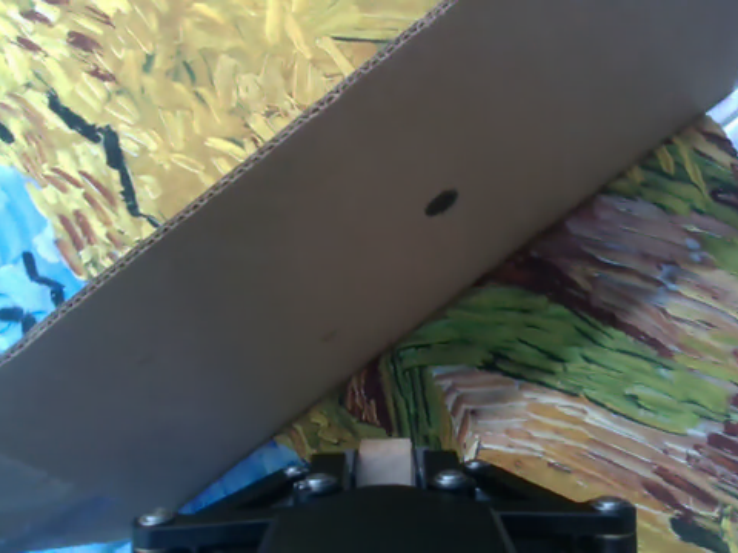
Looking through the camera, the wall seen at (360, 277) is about 0.413 m away.
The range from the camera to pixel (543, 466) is 0.532 m.
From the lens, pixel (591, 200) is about 0.513 m away.
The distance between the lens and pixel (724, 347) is 0.515 m.
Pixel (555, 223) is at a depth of 0.516 m.
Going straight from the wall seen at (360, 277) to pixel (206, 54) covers 0.238 m.
